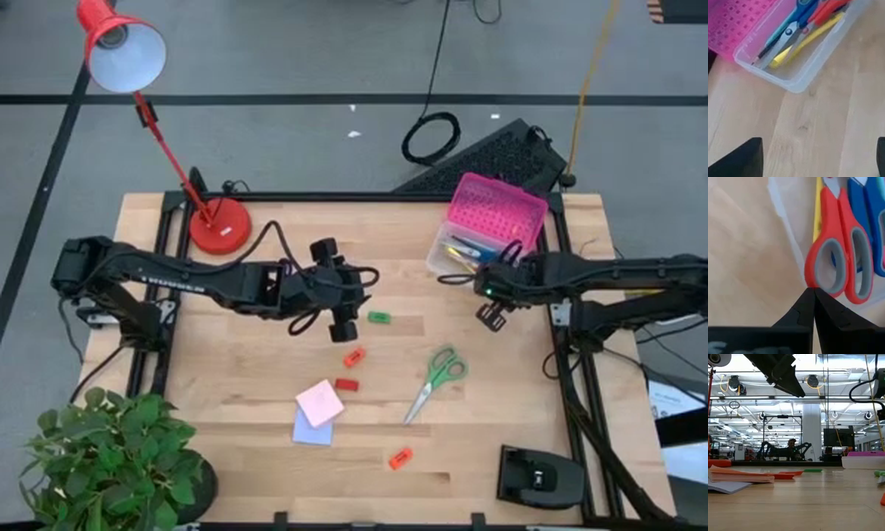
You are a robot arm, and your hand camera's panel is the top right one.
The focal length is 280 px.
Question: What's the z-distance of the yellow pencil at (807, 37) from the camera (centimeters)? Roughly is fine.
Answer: 41 centimeters.

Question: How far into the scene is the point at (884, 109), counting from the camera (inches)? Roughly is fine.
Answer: 13 inches.

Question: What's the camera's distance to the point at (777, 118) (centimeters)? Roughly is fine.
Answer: 38 centimeters.

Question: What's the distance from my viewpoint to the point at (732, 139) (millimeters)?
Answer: 383 millimeters.

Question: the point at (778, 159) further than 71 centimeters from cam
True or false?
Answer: False.

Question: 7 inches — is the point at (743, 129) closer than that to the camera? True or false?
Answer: False.

